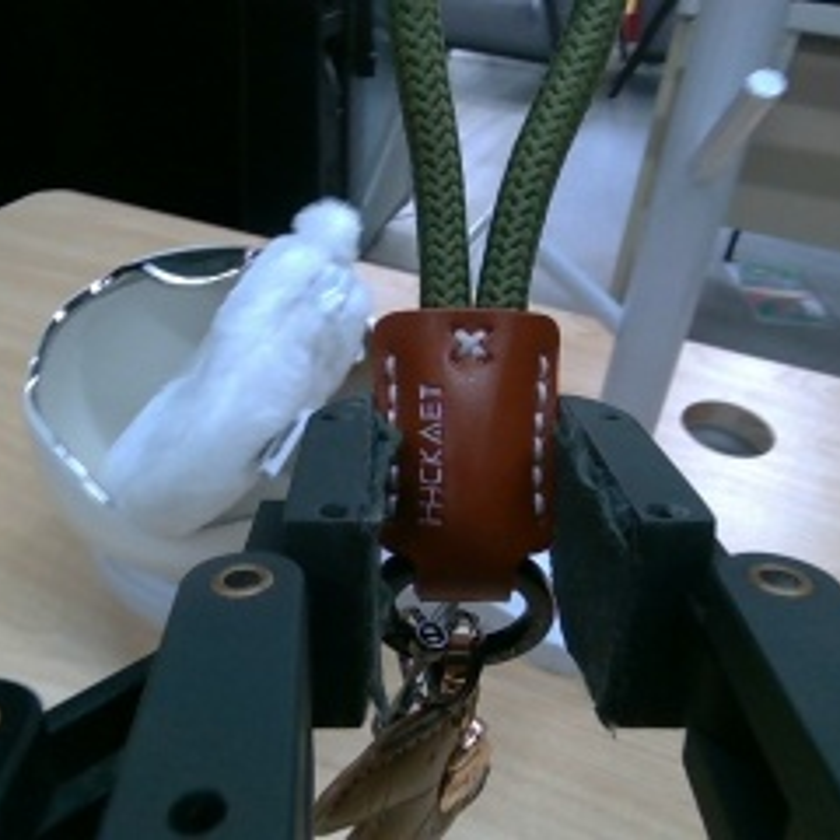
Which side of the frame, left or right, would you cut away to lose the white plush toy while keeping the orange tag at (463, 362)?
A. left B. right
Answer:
A
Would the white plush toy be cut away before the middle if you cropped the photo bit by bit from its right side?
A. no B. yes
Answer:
A
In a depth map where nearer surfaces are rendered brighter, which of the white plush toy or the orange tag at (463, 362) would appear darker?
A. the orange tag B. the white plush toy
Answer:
B
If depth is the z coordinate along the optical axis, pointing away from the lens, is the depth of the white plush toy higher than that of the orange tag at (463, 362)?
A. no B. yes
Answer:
B
